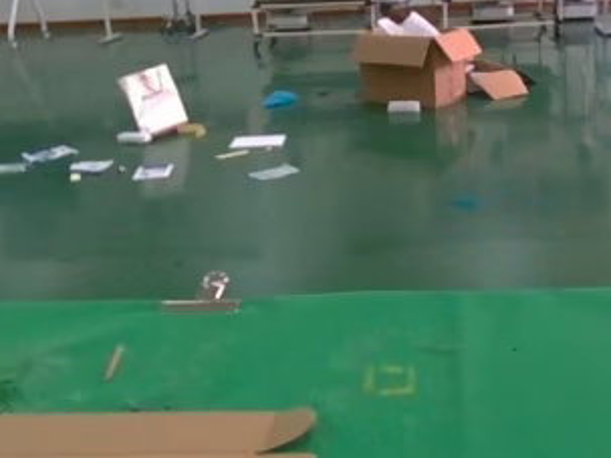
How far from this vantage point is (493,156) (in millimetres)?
3679

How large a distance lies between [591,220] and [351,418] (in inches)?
101.00

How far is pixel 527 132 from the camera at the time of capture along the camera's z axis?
395.8 cm

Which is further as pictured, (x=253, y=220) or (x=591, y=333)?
(x=253, y=220)

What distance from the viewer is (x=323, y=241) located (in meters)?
2.976

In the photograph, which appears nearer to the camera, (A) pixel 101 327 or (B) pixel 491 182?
(A) pixel 101 327

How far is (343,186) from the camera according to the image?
346.5 cm

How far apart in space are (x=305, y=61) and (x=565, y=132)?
2279 millimetres

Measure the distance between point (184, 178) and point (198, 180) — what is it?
0.278ft

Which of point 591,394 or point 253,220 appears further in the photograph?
point 253,220

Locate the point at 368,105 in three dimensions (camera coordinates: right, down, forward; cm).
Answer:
(36.8, -72.0, 459.3)

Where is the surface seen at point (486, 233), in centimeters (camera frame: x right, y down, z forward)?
(67.7, 1.6, 290.3)

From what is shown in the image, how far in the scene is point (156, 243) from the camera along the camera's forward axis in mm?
3069

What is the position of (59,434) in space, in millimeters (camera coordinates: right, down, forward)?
(-173, 147, 619)

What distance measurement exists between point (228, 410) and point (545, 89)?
14.339ft

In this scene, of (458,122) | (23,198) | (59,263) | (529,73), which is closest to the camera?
(59,263)

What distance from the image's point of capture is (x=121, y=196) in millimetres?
3570

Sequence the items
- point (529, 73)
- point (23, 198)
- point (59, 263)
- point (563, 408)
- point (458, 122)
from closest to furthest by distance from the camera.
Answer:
point (563, 408) → point (59, 263) → point (23, 198) → point (458, 122) → point (529, 73)

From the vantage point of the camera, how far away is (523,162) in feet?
11.667

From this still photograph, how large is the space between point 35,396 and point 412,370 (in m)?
0.301

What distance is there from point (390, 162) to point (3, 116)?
2417 mm

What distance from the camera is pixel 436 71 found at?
4.198 m

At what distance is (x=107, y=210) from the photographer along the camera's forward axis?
11.244ft
